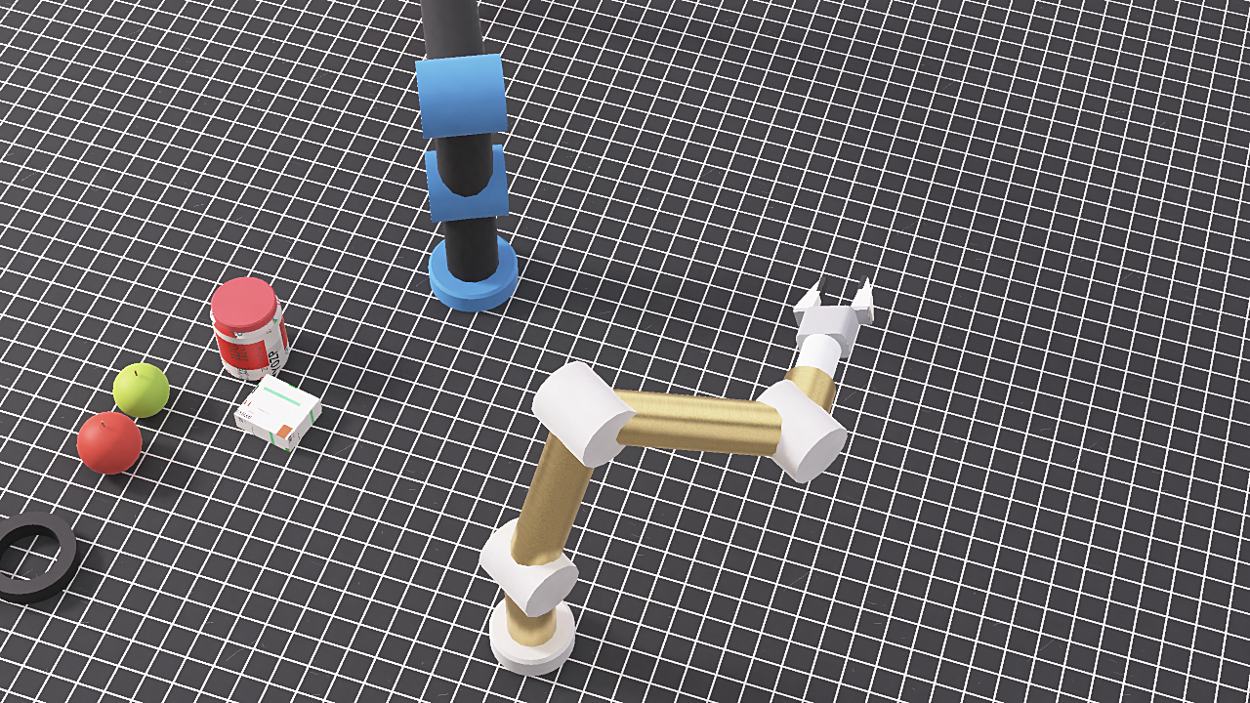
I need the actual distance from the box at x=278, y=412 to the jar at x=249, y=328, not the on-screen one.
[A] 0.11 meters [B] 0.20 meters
A
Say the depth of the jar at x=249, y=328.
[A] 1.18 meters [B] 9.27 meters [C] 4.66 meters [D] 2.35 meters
D
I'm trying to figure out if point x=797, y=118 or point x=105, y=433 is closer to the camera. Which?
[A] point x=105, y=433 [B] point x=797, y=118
A
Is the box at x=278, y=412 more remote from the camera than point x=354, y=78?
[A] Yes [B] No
B
